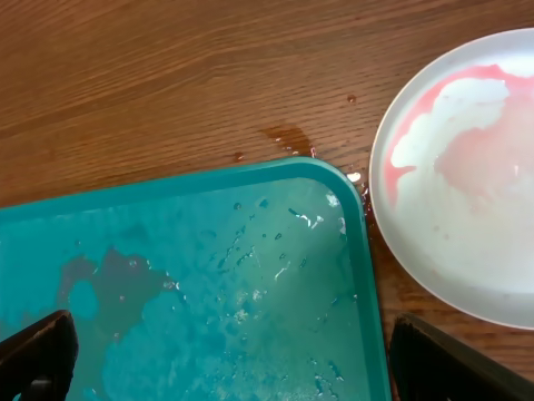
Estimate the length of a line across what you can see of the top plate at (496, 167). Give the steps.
Real size ≈ 18.1 cm
Edge pixels: (480, 38), (480, 318)
Size in pixels = 318 - 38 = 280 px
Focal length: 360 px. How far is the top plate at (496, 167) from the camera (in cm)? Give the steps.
Depth = focal length × real size / size in pixels = 360 × 18.1 / 280 = 23.3 cm
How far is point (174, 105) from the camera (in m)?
0.33
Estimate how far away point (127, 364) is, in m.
0.34
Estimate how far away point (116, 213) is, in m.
0.34
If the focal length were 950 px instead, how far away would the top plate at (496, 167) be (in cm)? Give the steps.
Depth = focal length × real size / size in pixels = 950 × 18.1 / 280 = 61.4 cm
